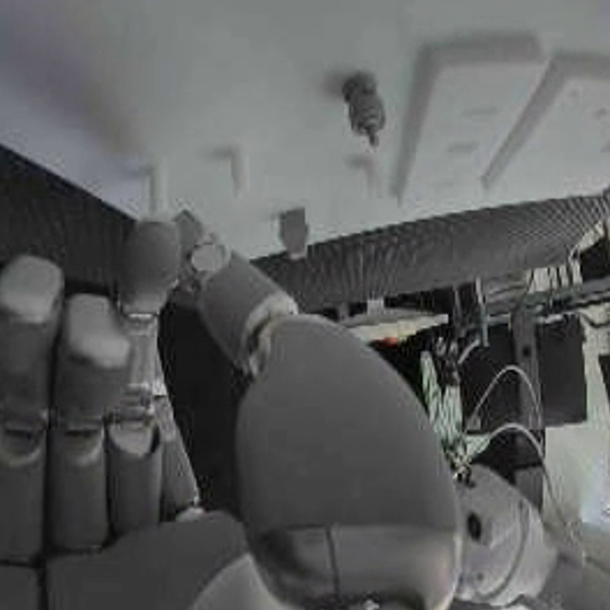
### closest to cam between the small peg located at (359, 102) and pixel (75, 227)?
the small peg located at (359, 102)

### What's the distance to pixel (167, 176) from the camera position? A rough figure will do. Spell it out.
fourteen centimetres

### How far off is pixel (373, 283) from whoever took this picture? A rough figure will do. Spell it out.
fifty-two centimetres

